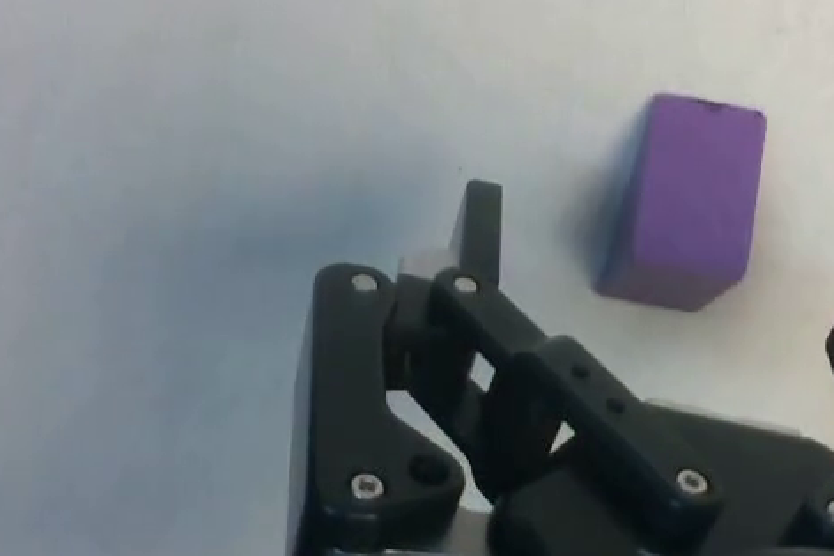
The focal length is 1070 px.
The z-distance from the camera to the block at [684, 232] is 0.258 meters.
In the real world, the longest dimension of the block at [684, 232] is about 0.056 meters.
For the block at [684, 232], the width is 0.032 meters.
